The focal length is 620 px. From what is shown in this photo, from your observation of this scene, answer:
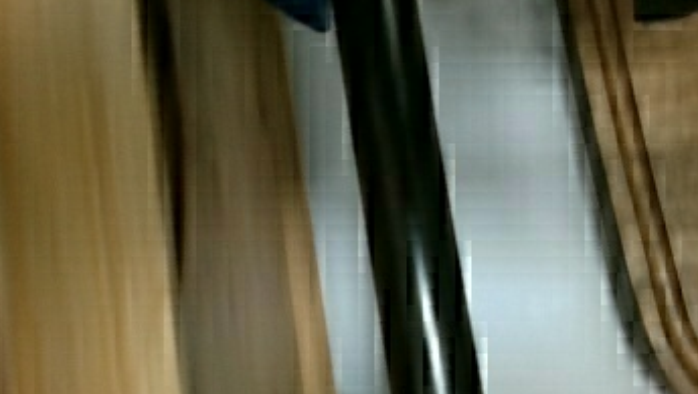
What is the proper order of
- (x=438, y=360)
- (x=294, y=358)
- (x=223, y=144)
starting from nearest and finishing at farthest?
(x=438, y=360)
(x=223, y=144)
(x=294, y=358)

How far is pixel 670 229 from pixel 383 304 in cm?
11.4

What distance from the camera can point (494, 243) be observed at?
23.0cm

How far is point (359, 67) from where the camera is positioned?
0.497ft

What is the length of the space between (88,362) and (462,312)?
0.263ft

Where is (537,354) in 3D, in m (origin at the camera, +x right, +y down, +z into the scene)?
(0.067, 0.057, 0.224)

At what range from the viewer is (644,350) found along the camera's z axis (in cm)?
21.8

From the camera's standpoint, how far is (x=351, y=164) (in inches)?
9.47

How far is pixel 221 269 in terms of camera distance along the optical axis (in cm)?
14.9

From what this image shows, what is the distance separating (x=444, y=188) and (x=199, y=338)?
66 millimetres

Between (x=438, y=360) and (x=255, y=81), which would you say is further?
(x=255, y=81)

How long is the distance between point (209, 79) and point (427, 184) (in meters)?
0.063

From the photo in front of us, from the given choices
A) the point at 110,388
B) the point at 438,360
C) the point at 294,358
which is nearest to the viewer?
the point at 110,388

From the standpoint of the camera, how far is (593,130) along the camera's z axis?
0.215 meters

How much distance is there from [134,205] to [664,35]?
18.4cm

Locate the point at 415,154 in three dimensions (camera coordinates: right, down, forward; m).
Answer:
(0.016, -0.010, 0.147)

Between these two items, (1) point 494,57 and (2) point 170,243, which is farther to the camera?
(1) point 494,57

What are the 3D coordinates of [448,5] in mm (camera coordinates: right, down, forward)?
(38, -74, 240)

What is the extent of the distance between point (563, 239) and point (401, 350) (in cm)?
10.7

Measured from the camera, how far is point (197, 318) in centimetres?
12.4

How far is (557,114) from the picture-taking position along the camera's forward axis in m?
0.229

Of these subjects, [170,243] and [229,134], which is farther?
[229,134]

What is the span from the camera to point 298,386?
0.202 m
